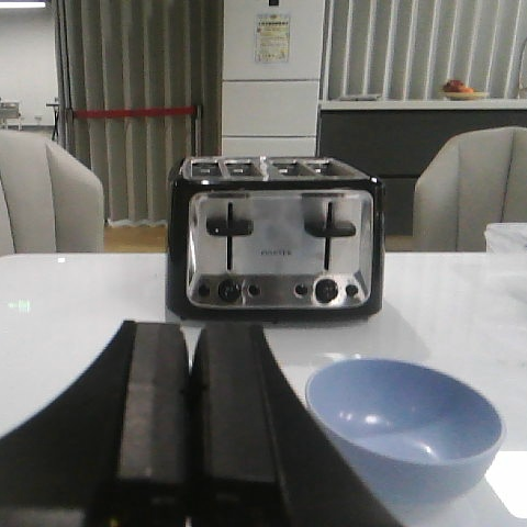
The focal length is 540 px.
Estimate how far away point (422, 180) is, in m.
1.60
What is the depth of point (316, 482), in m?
0.07
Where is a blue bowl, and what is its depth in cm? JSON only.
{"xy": [419, 436], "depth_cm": 42.9}
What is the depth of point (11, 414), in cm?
47.4
